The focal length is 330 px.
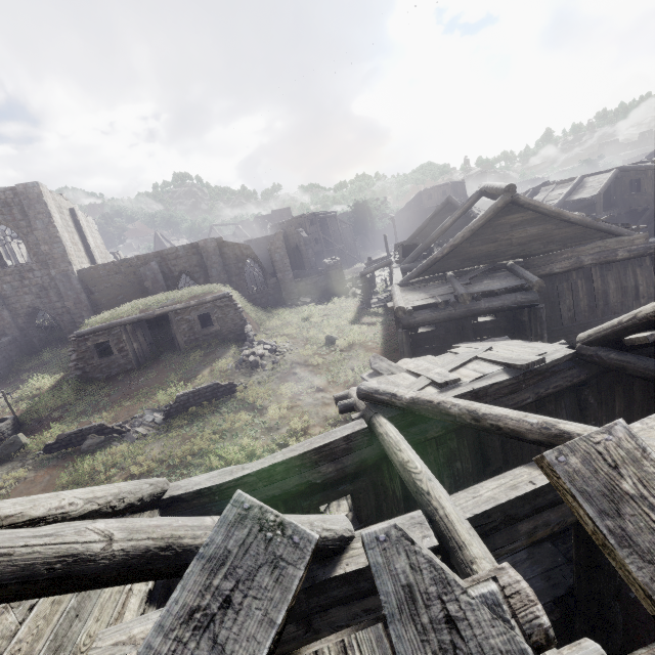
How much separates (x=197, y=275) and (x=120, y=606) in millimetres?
24709

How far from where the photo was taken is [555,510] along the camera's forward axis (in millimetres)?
4223

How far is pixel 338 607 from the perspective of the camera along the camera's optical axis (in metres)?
3.75

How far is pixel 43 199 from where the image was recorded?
22.1 meters

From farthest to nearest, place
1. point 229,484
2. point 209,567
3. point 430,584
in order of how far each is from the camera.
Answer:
point 229,484 → point 209,567 → point 430,584

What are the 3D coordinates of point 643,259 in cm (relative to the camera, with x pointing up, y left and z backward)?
(248, -1150, -1193)

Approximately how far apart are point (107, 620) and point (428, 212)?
63993 millimetres

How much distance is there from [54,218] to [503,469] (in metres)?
29.5

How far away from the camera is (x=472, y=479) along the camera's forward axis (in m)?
7.29

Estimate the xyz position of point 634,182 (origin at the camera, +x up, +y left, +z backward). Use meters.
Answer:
(12.96, -27.43, -29.31)

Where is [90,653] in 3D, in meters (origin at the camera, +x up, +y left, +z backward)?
(-3.59, 2.61, -3.61)

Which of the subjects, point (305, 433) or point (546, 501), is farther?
point (305, 433)

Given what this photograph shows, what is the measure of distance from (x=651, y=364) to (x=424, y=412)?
397cm

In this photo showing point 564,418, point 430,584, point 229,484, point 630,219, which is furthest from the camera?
point 630,219

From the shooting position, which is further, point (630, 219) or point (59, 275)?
point (630, 219)

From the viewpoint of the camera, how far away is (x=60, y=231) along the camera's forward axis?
22.9 meters

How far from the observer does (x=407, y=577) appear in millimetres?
1103

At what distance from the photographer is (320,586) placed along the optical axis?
12.1 ft

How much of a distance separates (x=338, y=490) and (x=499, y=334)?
33.8 feet

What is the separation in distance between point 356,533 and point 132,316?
18202 mm

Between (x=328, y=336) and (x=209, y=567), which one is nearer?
(x=209, y=567)

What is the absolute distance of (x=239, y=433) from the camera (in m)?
12.5

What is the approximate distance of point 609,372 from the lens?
7082 millimetres
